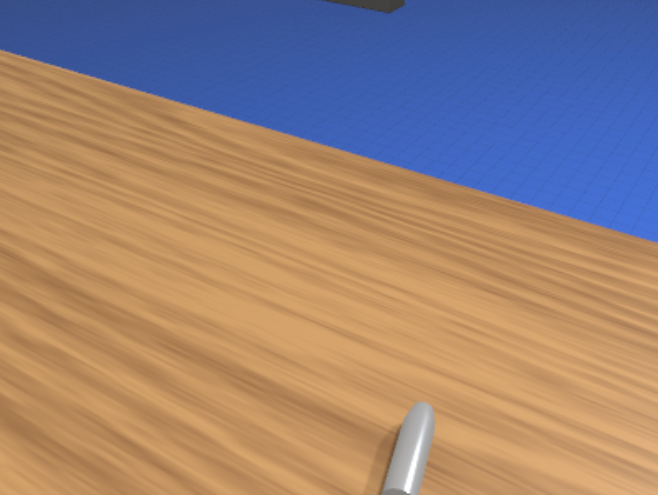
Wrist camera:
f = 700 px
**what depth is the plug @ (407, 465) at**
215 millimeters

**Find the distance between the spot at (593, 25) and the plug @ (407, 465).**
2764 millimeters

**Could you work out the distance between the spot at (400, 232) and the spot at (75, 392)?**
162 millimeters

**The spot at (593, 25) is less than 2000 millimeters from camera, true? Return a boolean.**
false

